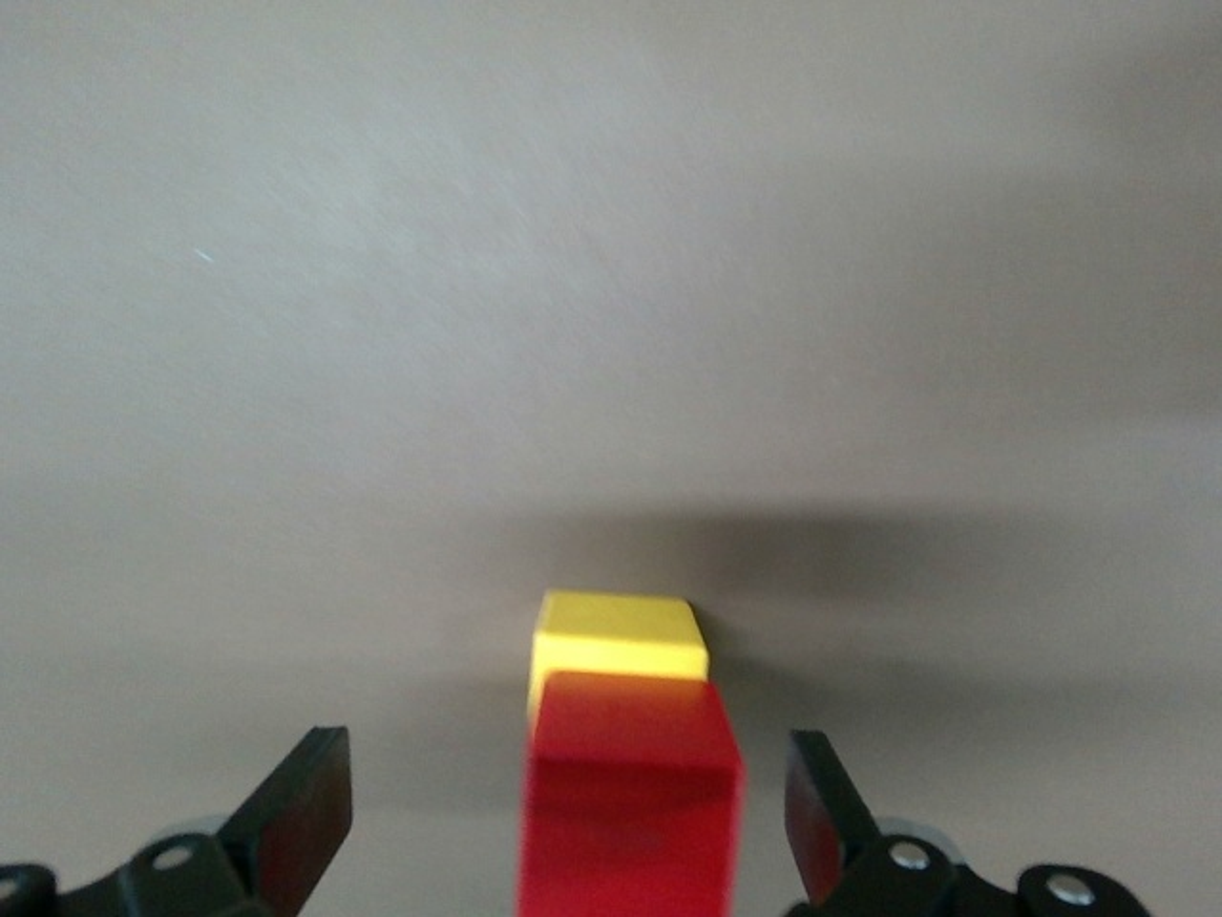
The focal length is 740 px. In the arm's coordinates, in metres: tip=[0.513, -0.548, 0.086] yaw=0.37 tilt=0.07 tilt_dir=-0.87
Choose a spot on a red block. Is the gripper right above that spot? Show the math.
Red block: at (634, 768)
Where the gripper would land: (572, 721)
Error right in the picture ≈ 0.014 m
Error up in the picture ≈ -0.008 m
Picture right, in the arm's axes = (cos(yaw), sin(yaw)) = (cos(0.37), sin(0.37)) = (0.932, 0.362)
Picture up, in the arm's axes = (-sin(yaw), cos(yaw)) = (-0.362, 0.932)
Move = error right × picture right + error up × picture up = 0.014 × (0.932, 0.362) + (-0.008) × (-0.362, 0.932) = (0.016, -0.002) m
New position = tip + move = (0.513, -0.548) + (0.016, -0.002) = (0.529, -0.550) m
Length of the move = √(0.016² + (-0.002)²) = 0.016 m
Lined up (within 0.02 m)? 0.016 < 0.02, so yes
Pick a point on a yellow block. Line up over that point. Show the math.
Yellow block: at (587, 631)
Where the gripper would land: (572, 721)
Error right in the picture ≈ 0.003 m
Error up in the picture ≈ 0.005 m
Picture right, in the arm's axes = (cos(yaw), sin(yaw)) = (cos(0.37), sin(0.37)) = (0.932, 0.362)
Picture up, in the arm's axes = (-sin(yaw), cos(yaw)) = (-0.362, 0.932)
Move = error right × picture right + error up × picture up = 0.003 × (0.932, 0.362) + 0.005 × (-0.362, 0.932) = (0.001, 0.006) m
New position = tip + move = (0.513, -0.548) + (0.001, 0.006) = (0.514, -0.542) m
Length of the move = √(0.001² + 0.006²) = 0.006 m
Lined up to begin with (within 0.02 m)? 0.006 < 0.02, so yes
